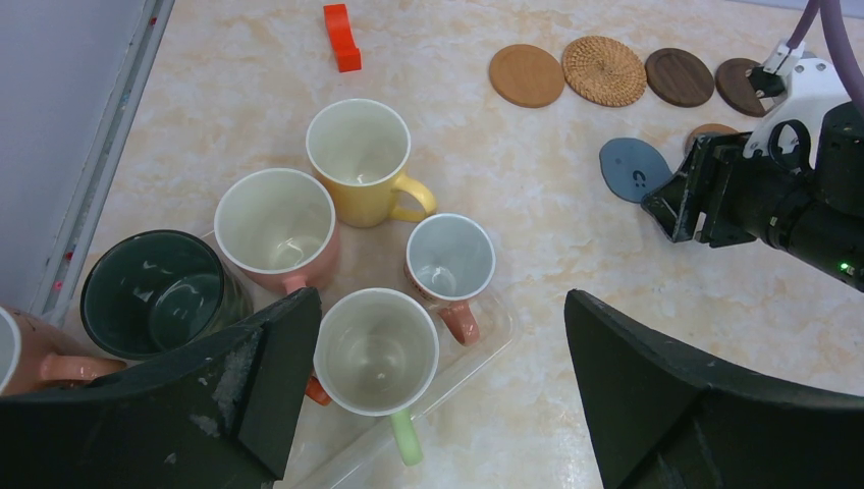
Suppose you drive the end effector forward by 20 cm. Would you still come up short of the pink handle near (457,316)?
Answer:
No
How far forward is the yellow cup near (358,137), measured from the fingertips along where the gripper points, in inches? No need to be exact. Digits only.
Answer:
9
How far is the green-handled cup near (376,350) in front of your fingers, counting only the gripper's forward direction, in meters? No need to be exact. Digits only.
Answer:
0.10
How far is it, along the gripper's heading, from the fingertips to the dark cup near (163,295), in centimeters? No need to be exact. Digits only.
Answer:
12
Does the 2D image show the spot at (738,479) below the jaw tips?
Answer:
Yes
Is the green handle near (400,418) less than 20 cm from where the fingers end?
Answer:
Yes
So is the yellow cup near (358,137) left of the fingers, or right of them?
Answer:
left
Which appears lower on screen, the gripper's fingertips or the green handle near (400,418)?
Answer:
The green handle near (400,418)
